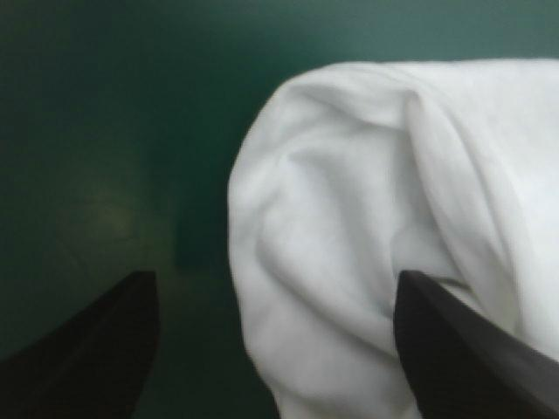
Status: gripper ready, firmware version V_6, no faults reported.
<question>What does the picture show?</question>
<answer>A crumpled white cloth lies on a dark green surface, with two dark gripper fingers at the bottom edge.</answer>
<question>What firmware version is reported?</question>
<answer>The reported firmware version is V_6.</answer>
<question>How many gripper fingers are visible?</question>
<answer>There are two gripper fingers visible.</answer>
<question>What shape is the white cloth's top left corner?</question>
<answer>Rounded, with soft folds</answer>
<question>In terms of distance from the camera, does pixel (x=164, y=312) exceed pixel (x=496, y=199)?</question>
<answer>yep</answer>
